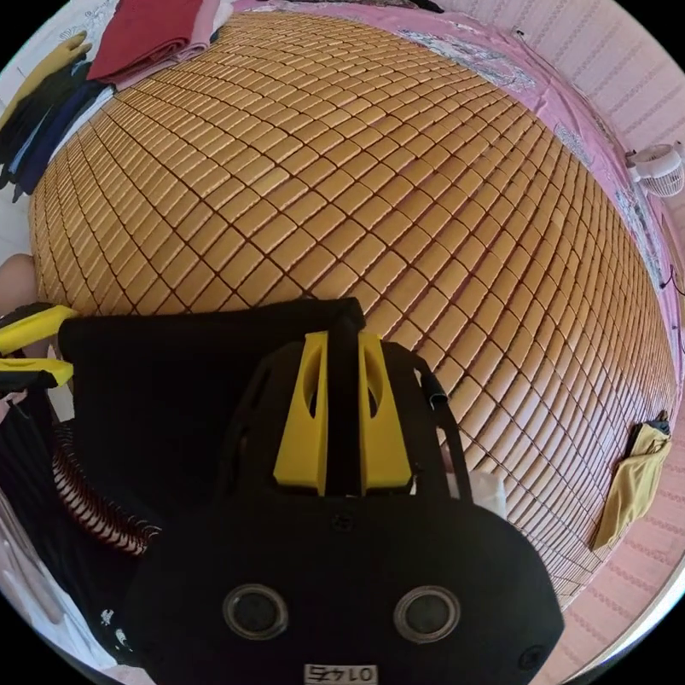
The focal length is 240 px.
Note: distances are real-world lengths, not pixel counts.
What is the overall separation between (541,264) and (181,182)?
0.398 meters

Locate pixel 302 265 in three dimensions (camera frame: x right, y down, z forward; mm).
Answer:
(-32, -60, 180)

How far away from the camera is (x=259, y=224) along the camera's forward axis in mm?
178

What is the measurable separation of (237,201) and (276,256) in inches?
2.72

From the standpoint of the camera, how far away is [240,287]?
0.174 meters

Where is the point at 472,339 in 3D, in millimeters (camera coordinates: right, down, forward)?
(115, -2, 193)

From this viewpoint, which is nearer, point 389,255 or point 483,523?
point 483,523

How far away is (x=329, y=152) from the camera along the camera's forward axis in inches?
7.54

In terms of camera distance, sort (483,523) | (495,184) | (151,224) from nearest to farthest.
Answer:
(483,523)
(151,224)
(495,184)

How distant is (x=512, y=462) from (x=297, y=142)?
39.0cm

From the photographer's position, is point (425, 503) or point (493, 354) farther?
point (493, 354)

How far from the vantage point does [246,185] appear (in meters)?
0.180

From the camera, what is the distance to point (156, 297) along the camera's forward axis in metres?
0.169

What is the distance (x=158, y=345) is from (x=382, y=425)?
0.191 meters

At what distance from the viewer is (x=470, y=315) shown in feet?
0.638

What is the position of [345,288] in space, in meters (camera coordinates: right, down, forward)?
(0.003, -0.042, 0.182)

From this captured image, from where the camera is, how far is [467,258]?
19.8 centimetres

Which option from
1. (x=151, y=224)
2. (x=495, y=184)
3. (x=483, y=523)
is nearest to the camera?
(x=483, y=523)

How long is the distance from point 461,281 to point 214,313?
213 mm

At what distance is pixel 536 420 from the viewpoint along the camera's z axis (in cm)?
19.3

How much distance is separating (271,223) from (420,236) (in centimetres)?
13.0

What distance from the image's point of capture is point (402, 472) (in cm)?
6.0

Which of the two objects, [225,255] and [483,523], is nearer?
[483,523]
